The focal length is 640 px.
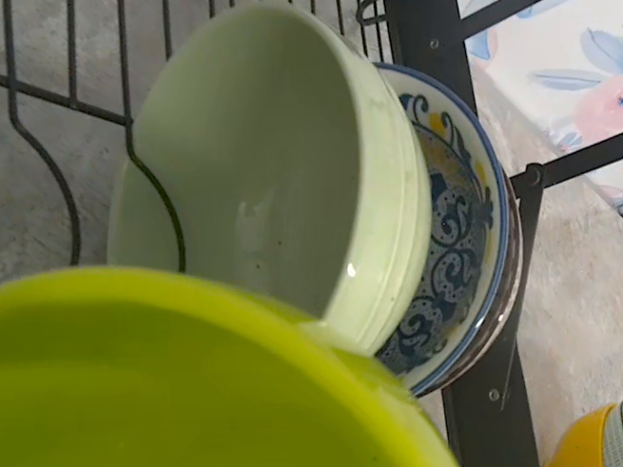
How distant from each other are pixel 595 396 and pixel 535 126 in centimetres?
24.9

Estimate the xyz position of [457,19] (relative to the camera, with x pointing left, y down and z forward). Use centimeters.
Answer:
(-8.1, -10.9, 34.2)

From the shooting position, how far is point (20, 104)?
229mm

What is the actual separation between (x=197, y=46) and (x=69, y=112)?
0.185 feet

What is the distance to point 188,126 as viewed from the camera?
0.715ft

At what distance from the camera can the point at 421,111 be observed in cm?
22.4

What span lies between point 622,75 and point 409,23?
322 mm

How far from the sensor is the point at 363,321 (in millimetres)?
157

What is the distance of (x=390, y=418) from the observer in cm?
8.2

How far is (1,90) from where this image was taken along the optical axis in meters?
0.226

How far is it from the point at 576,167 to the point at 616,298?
1.432 feet

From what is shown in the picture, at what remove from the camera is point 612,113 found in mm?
624

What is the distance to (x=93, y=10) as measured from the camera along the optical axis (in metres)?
0.258

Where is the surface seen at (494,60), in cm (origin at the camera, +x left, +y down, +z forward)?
(-16.4, -14.5, 55.3)

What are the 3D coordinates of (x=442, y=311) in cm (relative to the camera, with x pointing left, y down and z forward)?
(-4.2, 2.4, 20.0)

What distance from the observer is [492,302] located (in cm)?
19.5
